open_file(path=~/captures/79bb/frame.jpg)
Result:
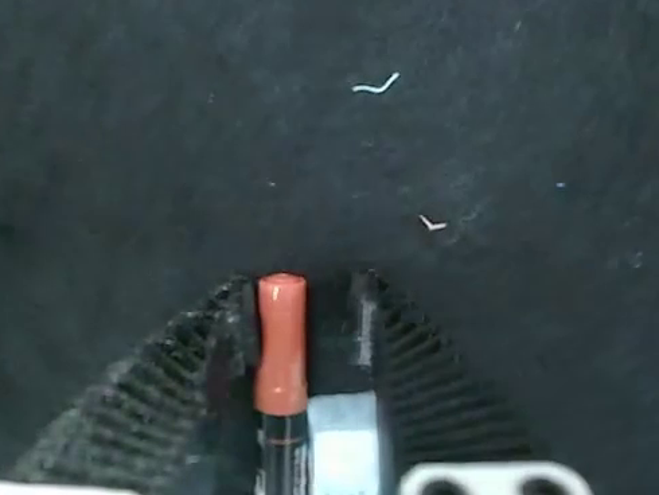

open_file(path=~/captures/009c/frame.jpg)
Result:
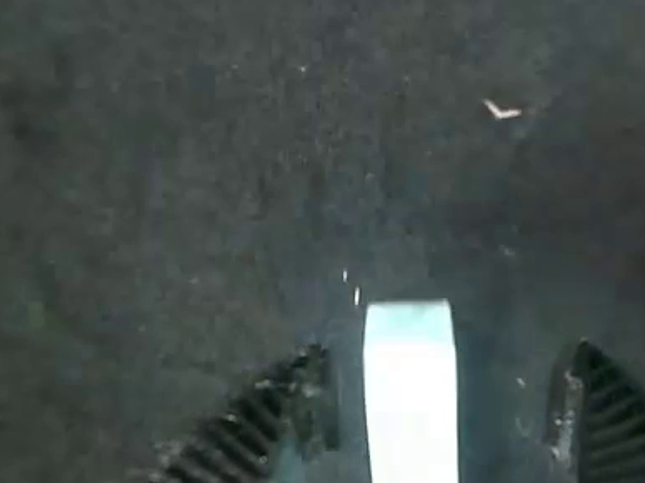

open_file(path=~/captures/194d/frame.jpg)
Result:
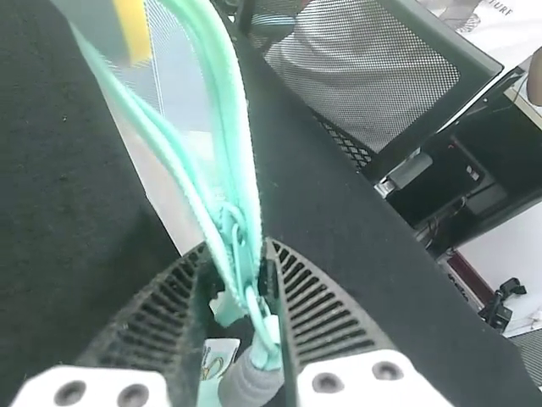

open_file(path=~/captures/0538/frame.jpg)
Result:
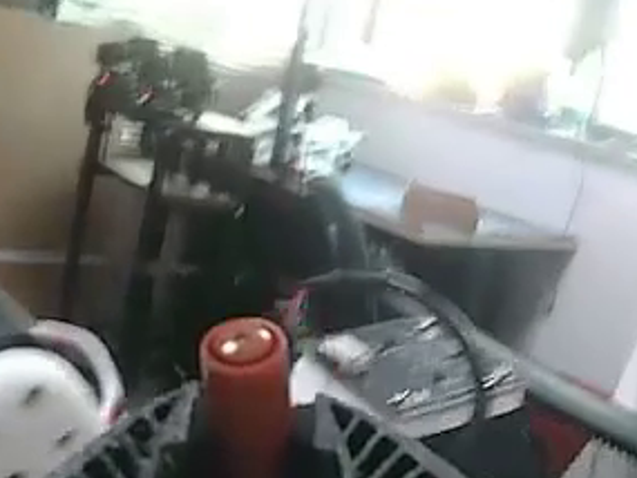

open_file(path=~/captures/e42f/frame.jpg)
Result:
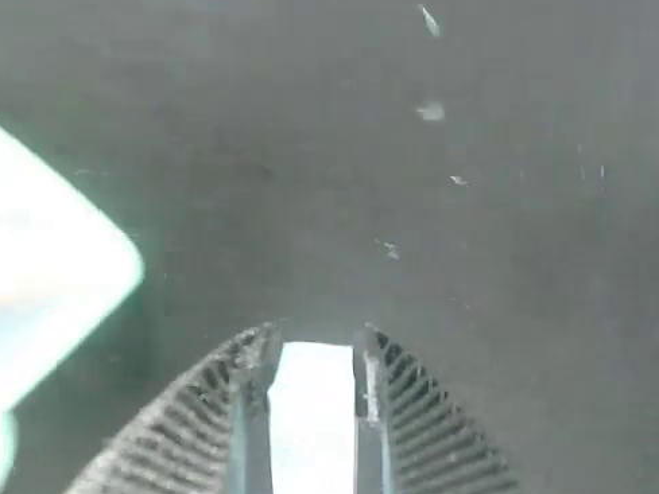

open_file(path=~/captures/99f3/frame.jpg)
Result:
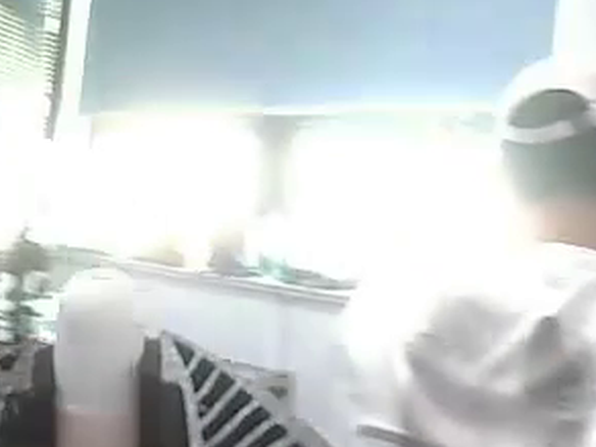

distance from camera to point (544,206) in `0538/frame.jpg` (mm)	2552
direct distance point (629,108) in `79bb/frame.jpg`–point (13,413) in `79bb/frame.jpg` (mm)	141
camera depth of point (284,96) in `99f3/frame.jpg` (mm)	2645
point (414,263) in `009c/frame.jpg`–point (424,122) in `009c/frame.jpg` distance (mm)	28
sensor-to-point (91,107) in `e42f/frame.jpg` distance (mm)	256
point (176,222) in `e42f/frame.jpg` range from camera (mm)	261
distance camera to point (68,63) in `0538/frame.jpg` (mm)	2446
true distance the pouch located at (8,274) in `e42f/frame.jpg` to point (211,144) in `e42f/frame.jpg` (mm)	97
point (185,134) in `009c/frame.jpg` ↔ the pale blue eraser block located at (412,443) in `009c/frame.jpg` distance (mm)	71
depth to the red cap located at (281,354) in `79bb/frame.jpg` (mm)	117
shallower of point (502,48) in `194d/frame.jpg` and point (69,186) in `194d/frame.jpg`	point (69,186) in `194d/frame.jpg`
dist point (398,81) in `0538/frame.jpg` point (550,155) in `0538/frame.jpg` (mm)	538
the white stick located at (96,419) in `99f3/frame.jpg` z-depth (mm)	125
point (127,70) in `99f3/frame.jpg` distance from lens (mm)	2958
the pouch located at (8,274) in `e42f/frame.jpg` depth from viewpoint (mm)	253
